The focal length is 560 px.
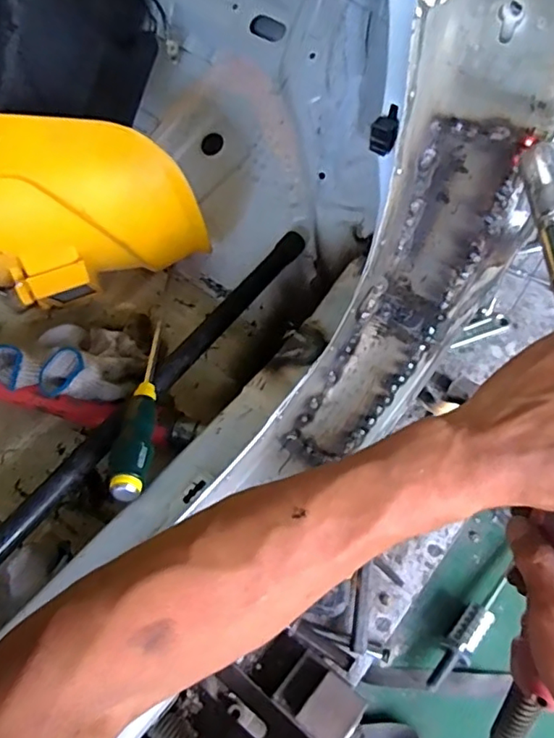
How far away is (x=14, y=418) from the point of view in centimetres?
66.1

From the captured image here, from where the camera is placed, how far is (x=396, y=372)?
1.676 ft

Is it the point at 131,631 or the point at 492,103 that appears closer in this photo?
the point at 131,631

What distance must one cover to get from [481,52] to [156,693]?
40.1 cm

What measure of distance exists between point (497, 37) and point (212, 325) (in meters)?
0.371

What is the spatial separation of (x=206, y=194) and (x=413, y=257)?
39.8cm

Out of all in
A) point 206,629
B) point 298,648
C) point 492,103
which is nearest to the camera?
point 206,629

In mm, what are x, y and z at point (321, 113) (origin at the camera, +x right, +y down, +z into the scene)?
(55, -316, 715)

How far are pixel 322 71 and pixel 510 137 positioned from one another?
43.1 cm

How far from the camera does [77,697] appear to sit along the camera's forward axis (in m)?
0.234

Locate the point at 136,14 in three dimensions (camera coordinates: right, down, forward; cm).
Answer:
(-19.6, -49.4, 80.9)

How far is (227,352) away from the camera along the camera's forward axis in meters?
0.681

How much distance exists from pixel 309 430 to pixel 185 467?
0.119 metres

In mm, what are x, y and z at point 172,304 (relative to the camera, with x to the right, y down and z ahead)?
(-131, -80, 707)

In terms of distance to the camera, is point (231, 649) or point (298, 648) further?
point (298, 648)

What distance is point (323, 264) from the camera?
0.689 m

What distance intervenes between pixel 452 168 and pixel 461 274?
0.279 feet

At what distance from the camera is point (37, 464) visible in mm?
640

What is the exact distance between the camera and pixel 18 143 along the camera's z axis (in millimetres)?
546

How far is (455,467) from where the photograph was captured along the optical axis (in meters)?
0.295

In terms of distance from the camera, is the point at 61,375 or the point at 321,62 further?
the point at 321,62

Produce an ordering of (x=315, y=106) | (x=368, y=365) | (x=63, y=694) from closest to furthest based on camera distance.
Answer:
(x=63, y=694) → (x=368, y=365) → (x=315, y=106)

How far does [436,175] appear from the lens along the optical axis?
423mm
